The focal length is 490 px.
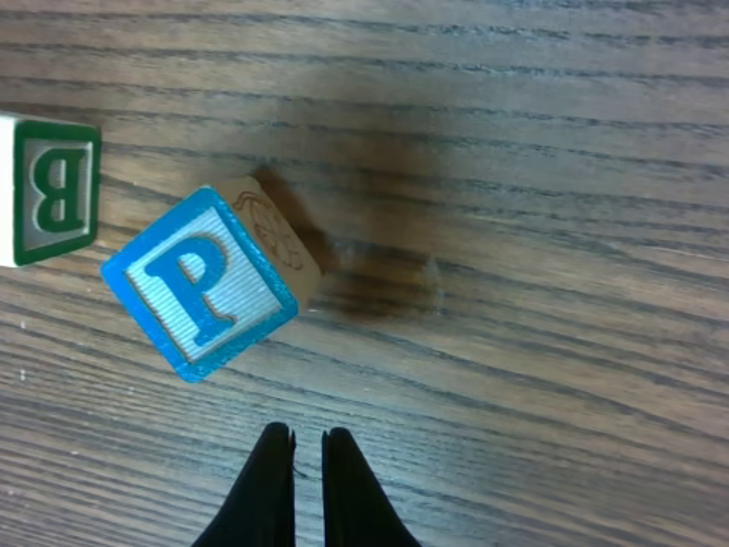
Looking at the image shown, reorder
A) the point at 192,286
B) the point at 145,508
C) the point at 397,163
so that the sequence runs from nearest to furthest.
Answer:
1. the point at 192,286
2. the point at 397,163
3. the point at 145,508

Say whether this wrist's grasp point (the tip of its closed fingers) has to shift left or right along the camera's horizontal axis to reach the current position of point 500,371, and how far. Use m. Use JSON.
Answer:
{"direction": "right", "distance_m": 0.041}

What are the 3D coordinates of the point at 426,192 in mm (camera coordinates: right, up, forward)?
(14, 19, 115)

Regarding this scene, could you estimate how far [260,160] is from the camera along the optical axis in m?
0.115

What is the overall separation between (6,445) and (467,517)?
0.443ft

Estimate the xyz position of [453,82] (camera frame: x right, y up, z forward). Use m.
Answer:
(0.019, 0.042, 0.109)

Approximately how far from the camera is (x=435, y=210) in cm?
11.6

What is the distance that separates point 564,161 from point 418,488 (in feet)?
0.295

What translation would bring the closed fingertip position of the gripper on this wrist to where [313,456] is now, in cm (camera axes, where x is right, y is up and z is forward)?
(-0.6, -1.5, 3.8)

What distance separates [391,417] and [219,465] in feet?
0.167

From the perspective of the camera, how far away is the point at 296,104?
0.366ft

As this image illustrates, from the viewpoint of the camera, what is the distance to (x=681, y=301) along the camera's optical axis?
118mm

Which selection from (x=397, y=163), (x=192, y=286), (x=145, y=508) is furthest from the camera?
(x=145, y=508)

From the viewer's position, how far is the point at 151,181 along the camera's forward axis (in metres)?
0.117

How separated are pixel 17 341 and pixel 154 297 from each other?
2.75 inches

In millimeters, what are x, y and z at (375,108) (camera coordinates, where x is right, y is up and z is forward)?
(2, 37, 111)

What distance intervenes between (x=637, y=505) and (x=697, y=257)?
65 mm

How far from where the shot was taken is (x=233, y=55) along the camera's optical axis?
0.360 feet

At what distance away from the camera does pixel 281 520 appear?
6.9 centimetres

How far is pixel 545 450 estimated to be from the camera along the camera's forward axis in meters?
0.129

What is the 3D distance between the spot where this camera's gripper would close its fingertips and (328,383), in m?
0.034

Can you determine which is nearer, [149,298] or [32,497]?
[149,298]

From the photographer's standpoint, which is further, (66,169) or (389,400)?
(389,400)

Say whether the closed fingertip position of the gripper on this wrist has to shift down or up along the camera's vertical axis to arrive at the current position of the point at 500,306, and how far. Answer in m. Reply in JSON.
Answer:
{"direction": "up", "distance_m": 0.027}

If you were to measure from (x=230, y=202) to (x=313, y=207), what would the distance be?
3.1 centimetres

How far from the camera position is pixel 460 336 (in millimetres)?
123
